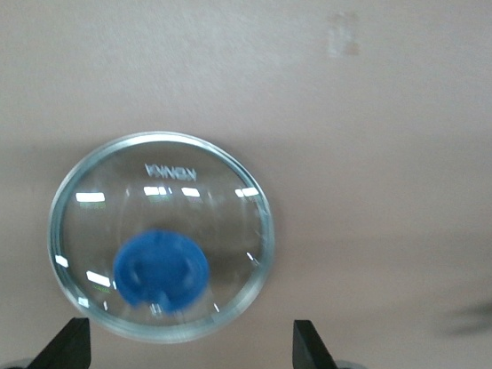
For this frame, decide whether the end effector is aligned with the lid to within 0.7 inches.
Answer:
Nope
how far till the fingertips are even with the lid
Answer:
I'd say 2.2 inches.
